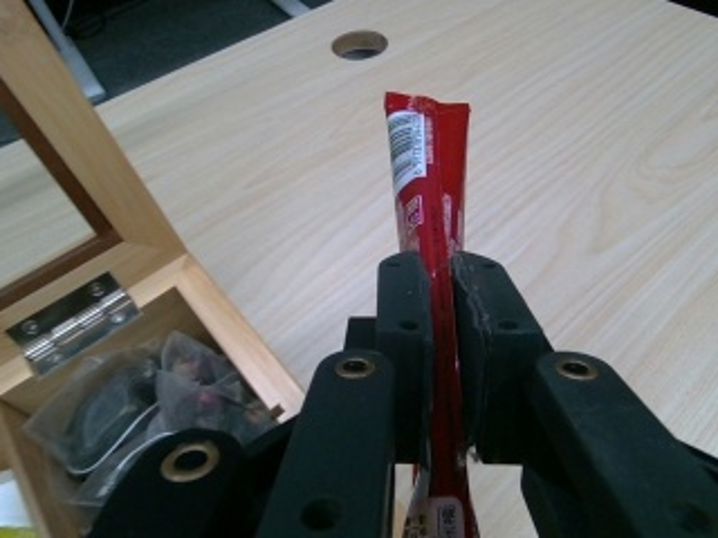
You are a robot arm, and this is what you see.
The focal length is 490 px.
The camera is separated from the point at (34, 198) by 349 mm.
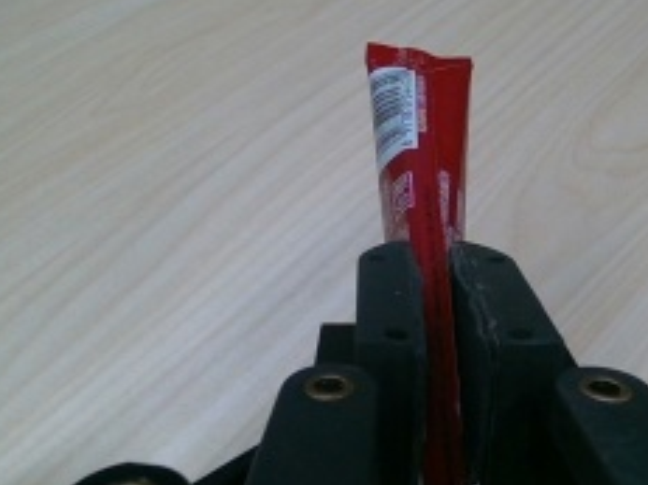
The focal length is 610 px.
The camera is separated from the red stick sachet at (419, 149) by 123 mm.
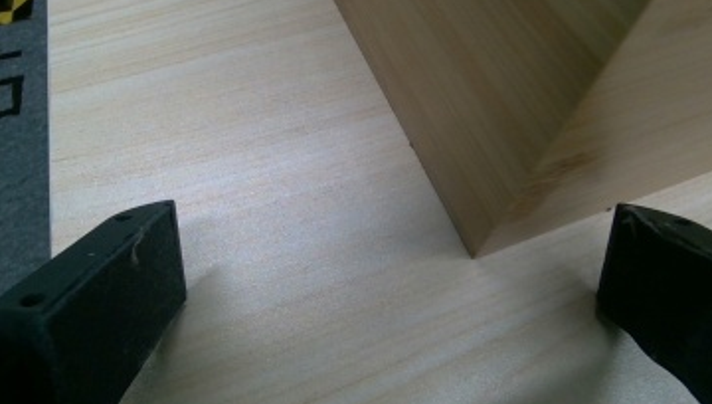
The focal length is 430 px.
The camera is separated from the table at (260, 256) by 100 mm.
